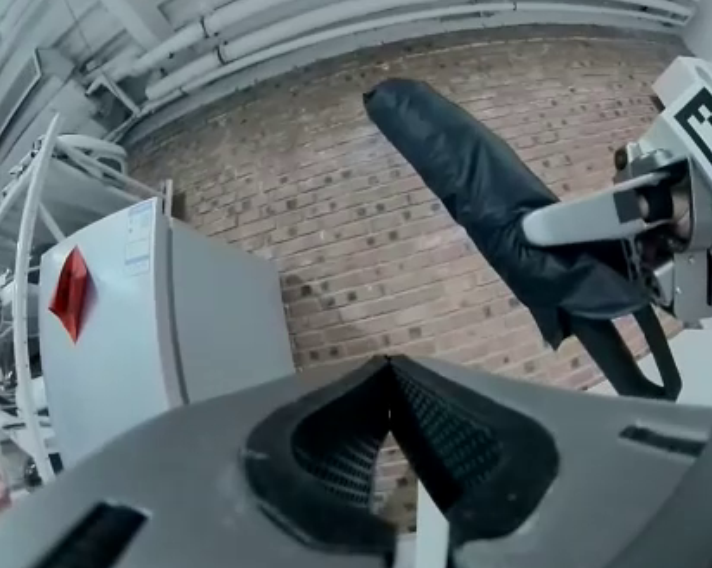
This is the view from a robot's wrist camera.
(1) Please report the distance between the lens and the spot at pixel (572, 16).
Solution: 72 centimetres.
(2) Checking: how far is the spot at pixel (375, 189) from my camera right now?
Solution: 94 centimetres.
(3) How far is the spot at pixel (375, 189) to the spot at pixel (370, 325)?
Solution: 51 centimetres.
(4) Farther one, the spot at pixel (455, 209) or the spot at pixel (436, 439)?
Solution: The spot at pixel (455, 209).
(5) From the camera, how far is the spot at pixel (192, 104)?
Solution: 118 centimetres.
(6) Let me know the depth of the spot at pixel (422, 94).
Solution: 18 centimetres.
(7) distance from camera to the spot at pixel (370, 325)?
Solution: 92 centimetres.
